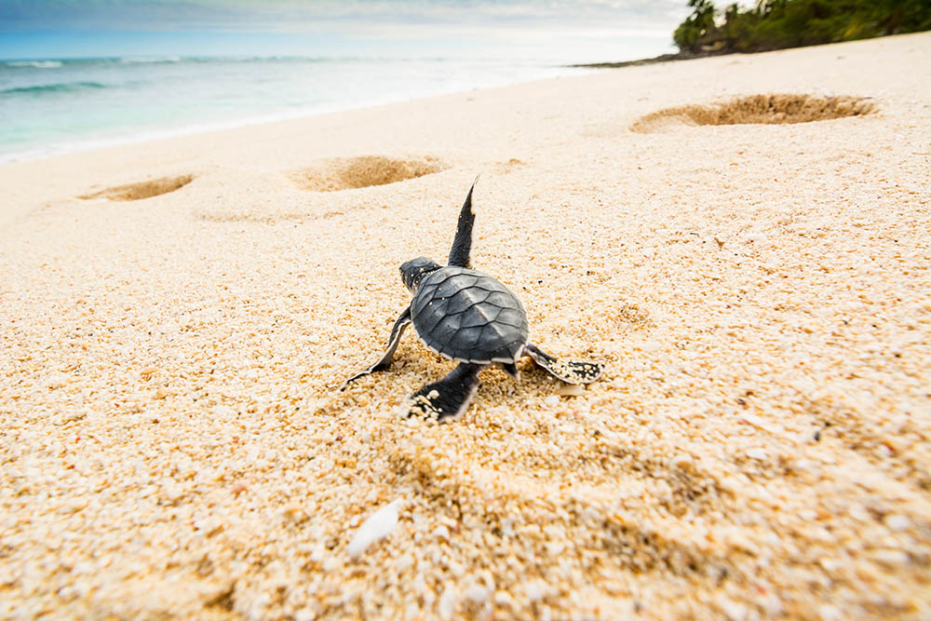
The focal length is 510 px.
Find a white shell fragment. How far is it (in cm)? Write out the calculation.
Position in the image: (374, 528)
Endpoints: (349, 556), (402, 499)
Size in the image = √((402 - 349)² + (556 - 499)²) = 78 px
Real size ≈ 1.9 cm
Distance = focal length · real size / size in the image = 510 · 1.9 / 78 = 12.4 cm
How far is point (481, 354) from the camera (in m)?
0.153
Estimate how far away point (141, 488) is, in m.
0.140
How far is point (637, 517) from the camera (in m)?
0.121
